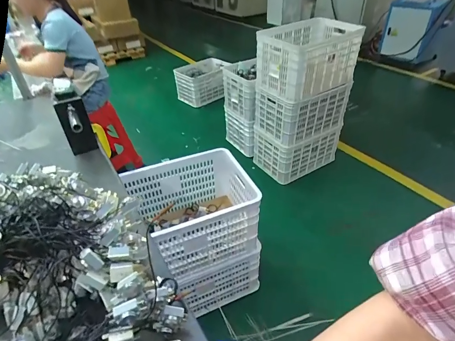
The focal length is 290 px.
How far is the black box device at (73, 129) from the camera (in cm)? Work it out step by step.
Edges: (66, 99), (86, 152)
Physical size ≈ 18.9 cm
Apparent size = √((86 - 66)² + (152 - 99)²) = 57 px
Distance from the camera = focal length · physical size / apparent size = 290 · 18.9 / 57 = 96.2 cm
